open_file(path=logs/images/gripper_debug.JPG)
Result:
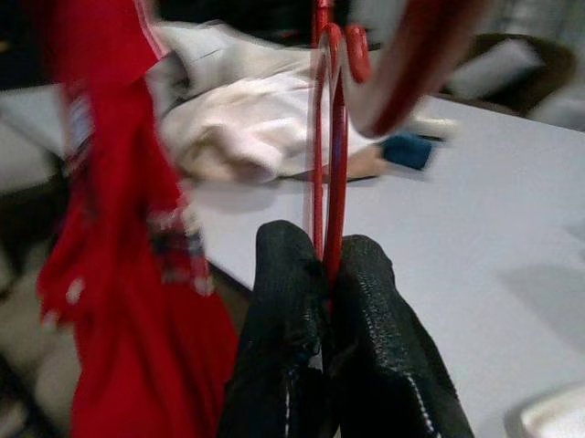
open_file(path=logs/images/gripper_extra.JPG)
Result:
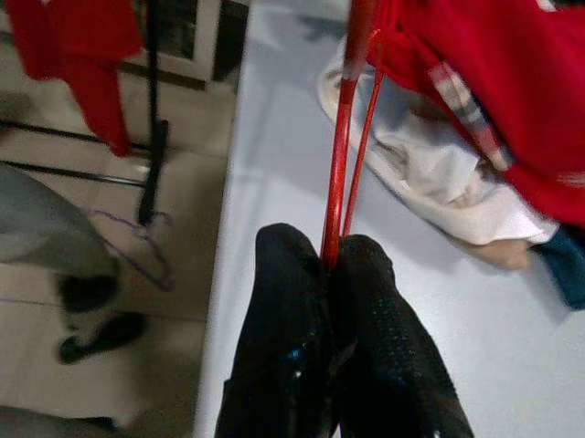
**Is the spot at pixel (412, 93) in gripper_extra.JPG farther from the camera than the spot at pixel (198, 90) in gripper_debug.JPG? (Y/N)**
N

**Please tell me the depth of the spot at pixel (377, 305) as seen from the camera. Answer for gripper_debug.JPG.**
0.066 m

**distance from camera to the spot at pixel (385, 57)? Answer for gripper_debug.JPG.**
0.066 m

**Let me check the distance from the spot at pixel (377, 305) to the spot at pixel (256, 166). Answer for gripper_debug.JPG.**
0.358 m

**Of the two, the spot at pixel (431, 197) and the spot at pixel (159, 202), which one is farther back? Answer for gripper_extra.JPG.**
the spot at pixel (159, 202)

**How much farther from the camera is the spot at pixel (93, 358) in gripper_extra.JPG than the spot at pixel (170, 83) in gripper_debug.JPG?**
0.362 m

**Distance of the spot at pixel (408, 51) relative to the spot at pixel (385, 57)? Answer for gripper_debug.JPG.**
0.004 m

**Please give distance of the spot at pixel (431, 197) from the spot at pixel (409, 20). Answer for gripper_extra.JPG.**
0.136 m

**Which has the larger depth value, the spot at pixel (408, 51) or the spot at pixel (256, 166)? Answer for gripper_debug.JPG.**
the spot at pixel (256, 166)

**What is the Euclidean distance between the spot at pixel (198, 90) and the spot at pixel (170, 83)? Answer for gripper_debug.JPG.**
0.039 m

